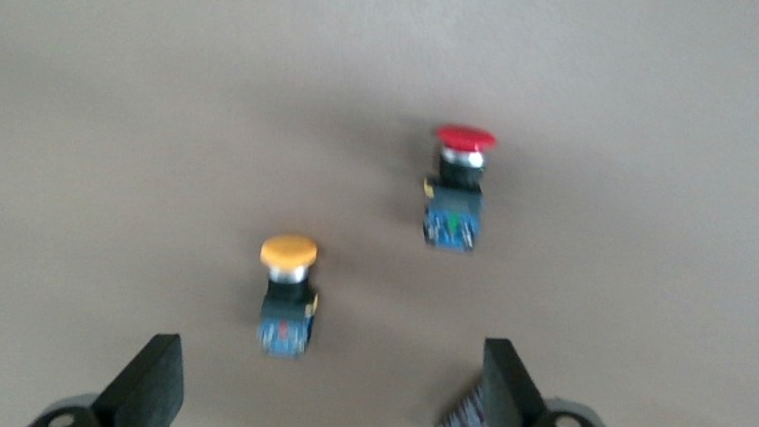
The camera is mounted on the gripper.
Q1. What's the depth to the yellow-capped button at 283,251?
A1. Approximately 36.1 cm.

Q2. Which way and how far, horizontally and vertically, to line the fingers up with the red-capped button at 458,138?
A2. Right 6.8 cm, up 5.6 cm.

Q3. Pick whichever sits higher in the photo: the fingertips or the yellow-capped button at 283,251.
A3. The yellow-capped button at 283,251.

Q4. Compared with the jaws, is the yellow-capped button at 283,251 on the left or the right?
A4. Left.

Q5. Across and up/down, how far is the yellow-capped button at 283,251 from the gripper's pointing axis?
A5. Left 4.9 cm, down 2.5 cm.

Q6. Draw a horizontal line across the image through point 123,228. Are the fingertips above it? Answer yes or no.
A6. No.

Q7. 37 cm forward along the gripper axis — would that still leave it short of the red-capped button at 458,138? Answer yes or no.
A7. No.

